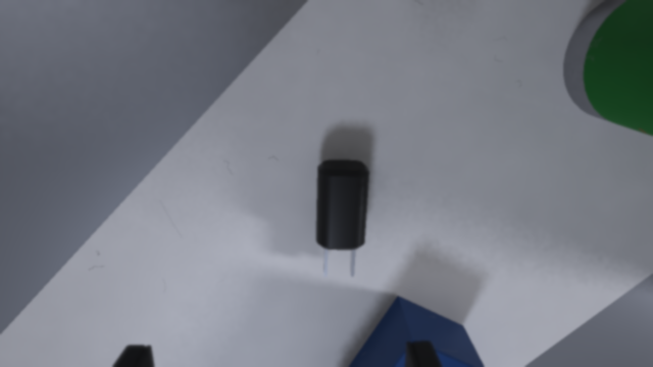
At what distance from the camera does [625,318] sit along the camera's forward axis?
0.240 m

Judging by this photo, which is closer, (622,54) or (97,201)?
(622,54)

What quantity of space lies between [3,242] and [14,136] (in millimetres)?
54

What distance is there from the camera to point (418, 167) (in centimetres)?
20.5

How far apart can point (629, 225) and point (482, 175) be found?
0.269ft

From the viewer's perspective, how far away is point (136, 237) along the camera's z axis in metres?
0.211

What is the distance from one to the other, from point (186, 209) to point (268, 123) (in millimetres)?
57

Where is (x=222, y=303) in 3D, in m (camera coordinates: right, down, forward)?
(-0.053, 0.061, 0.225)

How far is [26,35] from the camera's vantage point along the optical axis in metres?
0.178

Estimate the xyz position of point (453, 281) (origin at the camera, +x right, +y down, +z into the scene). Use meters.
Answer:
(0.065, 0.050, 0.227)

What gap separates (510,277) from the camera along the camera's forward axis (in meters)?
0.227

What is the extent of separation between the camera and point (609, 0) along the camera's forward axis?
0.590 feet

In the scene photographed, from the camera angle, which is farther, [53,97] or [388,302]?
[388,302]

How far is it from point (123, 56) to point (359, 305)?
160mm

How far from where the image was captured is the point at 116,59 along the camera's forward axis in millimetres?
183

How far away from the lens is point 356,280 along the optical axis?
22.4cm

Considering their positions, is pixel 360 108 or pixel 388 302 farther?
pixel 388 302

